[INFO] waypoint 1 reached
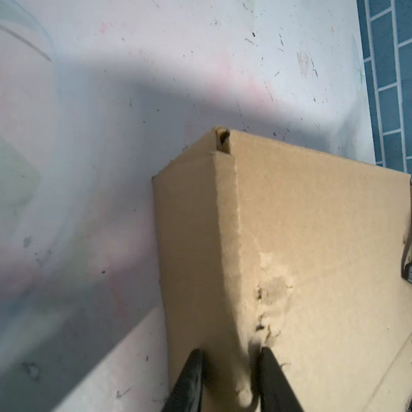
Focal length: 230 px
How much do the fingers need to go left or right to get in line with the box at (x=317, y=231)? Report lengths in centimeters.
Right by 5.1 cm

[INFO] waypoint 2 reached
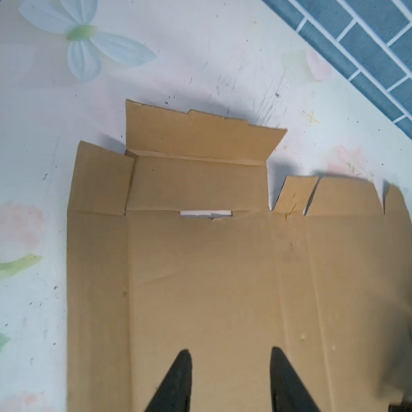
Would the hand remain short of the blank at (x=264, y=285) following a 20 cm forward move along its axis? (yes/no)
No

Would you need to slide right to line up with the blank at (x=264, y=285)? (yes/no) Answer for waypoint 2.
Yes

